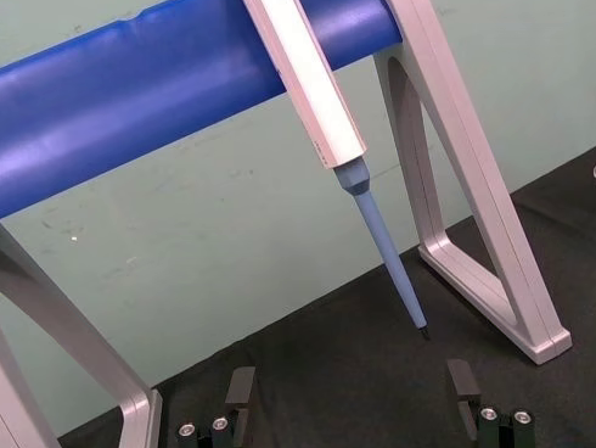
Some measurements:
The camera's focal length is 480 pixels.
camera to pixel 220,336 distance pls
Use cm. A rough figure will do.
74cm

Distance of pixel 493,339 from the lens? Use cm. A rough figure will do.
30cm

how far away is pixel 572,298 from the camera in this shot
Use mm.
295mm

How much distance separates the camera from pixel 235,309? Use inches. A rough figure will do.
29in

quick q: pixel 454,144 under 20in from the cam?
Yes

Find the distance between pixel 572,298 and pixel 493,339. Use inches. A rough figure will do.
2in

